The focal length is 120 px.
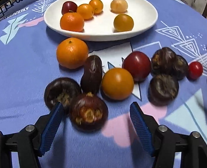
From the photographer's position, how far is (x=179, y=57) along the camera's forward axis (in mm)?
161

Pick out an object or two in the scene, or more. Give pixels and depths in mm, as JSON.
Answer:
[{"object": "dark mangosteen", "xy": [88, 112], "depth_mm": 118}]

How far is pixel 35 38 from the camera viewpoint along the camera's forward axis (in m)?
0.222

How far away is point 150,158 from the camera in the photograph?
10.9 cm

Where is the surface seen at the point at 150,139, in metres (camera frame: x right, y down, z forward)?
(0.031, 0.037, 0.072)

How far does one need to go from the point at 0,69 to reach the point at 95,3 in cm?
24.9

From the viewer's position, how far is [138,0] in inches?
10.53

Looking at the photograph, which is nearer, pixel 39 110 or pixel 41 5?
pixel 39 110

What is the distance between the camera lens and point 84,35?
0.168 metres

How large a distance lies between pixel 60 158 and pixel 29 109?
0.253 ft

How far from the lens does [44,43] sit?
212 millimetres

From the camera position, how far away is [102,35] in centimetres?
16.5

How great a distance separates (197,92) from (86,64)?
17.0 centimetres

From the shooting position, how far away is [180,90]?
0.154 meters

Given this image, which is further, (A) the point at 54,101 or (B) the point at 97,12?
(B) the point at 97,12

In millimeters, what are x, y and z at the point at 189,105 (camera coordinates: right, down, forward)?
(120, 33, 140)

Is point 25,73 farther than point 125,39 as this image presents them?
No

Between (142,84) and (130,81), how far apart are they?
3.6cm
